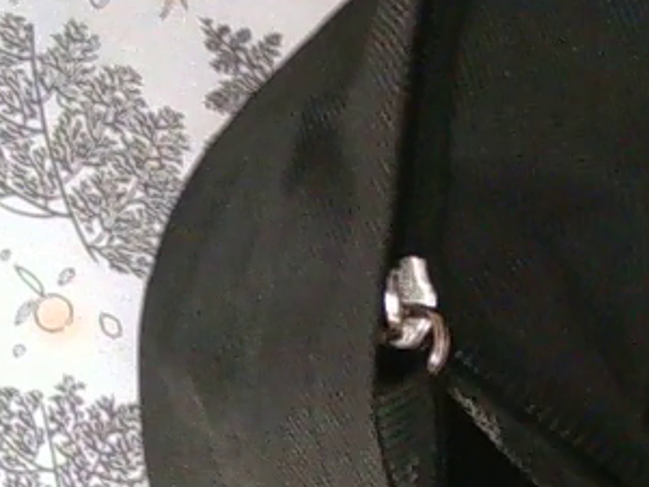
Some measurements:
Operator: Does the gap between the lens and pixel (126, 18) exceed 10 cm?
Robot: yep
Operator: how far between pixel (132, 61) and pixel (85, 324)
(Unit: centimeters) Leave out the unit.
Robot: 7.2
Operator: Find the distance between pixel (85, 324) and the camera. (Unit: centimeters) Leave out the unit.
Robot: 21.6
Operator: Is it more than 10 cm from the camera to pixel (37, 186)?
Robot: yep
Operator: How far is pixel (37, 186) located from pixel (126, 18)? (Unit: centimeters) Leave out the unit.
Robot: 5.2
Operator: How far are pixel (29, 67) and pixel (290, 35) from each other? (Unit: centimeters) Leave out the unit.
Robot: 7.0
Operator: Would you say pixel (29, 67) sits under 50 cm away from the camera?
Robot: yep
Operator: what depth is pixel (18, 147) at
(Unit: centimeters) Leave out the unit.
Robot: 22.3
